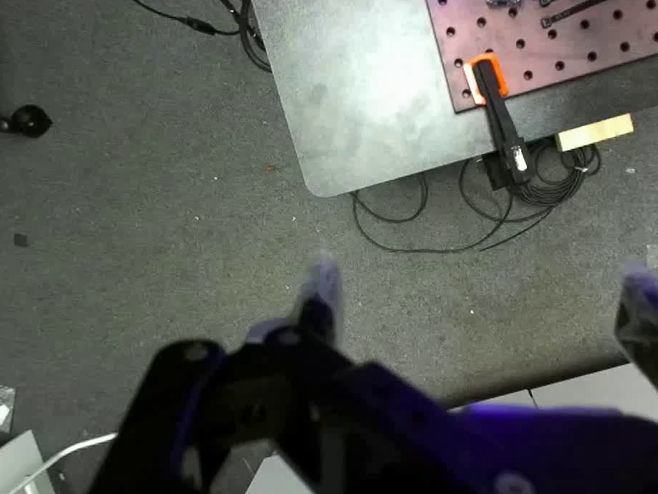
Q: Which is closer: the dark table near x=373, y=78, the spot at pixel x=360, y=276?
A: The dark table near x=373, y=78
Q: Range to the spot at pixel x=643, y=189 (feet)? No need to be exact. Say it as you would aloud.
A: Four feet
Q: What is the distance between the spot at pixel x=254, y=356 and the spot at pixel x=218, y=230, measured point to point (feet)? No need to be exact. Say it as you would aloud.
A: Four feet
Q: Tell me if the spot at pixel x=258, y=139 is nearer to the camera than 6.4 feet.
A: Yes
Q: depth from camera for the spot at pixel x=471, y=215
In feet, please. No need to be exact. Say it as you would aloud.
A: Four feet
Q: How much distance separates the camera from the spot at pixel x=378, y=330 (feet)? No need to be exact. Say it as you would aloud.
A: Four feet
